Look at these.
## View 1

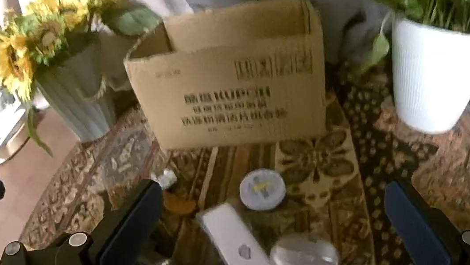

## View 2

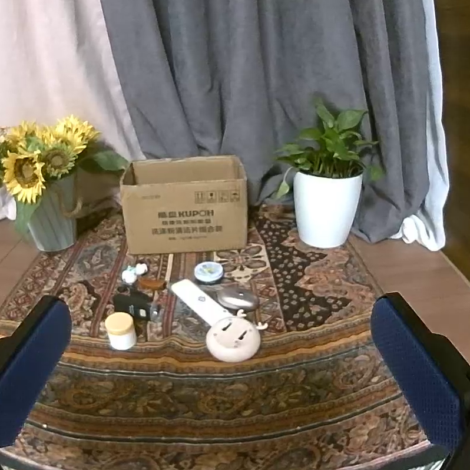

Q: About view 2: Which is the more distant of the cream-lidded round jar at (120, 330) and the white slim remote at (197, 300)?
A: white slim remote
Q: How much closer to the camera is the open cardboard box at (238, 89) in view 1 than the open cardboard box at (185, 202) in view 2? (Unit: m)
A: 0.341
